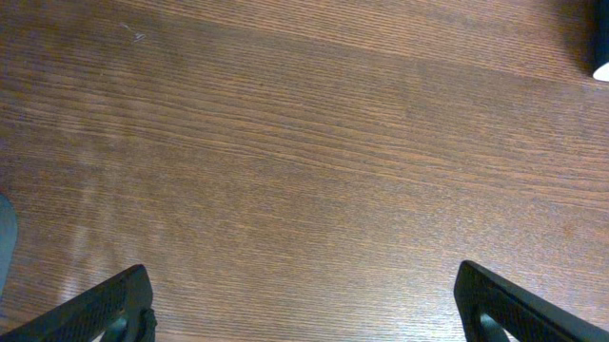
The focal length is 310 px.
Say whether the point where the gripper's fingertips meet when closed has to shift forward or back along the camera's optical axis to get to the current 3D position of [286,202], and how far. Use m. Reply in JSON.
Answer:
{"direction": "forward", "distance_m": 0.150}

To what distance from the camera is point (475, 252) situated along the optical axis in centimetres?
25.3

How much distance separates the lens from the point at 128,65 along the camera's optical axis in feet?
0.80

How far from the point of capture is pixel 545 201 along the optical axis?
0.26 meters

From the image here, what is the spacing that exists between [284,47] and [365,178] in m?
0.13

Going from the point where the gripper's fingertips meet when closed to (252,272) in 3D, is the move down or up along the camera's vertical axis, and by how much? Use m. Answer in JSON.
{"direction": "down", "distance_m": 0.045}

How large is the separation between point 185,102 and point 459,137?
0.23 meters

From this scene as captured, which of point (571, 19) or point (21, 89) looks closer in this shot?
point (21, 89)

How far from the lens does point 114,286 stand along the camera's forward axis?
7.7 cm

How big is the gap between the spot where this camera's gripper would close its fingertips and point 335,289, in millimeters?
162

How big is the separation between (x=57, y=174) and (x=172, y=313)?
140mm

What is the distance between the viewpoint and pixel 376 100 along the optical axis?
256mm

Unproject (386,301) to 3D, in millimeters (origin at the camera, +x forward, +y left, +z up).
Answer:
(246, -65, -104)

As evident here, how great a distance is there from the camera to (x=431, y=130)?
257 millimetres

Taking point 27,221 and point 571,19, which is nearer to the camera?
point 27,221

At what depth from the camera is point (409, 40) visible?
26.2 centimetres

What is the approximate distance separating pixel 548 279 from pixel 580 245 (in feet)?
0.14

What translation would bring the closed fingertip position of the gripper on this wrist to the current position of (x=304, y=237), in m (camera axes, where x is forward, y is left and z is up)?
(0.150, -0.001, -0.019)

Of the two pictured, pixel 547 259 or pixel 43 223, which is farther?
pixel 547 259

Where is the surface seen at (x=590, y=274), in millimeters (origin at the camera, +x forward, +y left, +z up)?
(258, -240, -86)

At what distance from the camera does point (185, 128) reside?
9.63 inches

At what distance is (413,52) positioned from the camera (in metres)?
0.26

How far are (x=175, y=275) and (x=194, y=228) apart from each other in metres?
0.04

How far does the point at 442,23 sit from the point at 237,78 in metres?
0.18

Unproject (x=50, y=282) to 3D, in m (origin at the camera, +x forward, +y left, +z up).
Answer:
(0.230, 0.192, -0.084)
